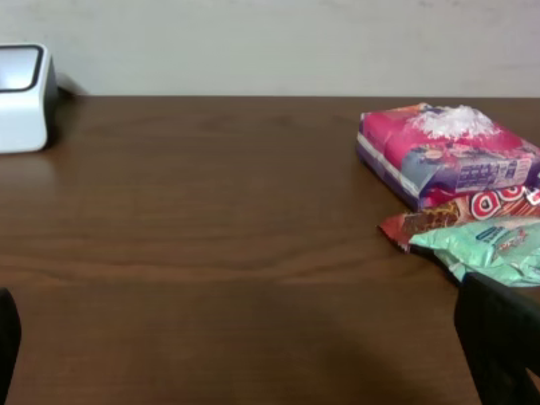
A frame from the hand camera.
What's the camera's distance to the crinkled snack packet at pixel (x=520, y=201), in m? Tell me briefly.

About 0.370 m from the camera.

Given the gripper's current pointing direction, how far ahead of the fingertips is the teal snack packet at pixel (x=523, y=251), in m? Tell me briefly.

Around 0.184 m forward.

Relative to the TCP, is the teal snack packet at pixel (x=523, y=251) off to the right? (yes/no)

yes

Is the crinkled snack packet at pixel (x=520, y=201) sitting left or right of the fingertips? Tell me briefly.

Right!

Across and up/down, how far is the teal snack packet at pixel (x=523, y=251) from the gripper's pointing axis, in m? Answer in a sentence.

Go 0.211 m right and 0.115 m down.

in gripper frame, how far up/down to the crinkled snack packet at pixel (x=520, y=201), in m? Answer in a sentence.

You'd move 0.114 m down.

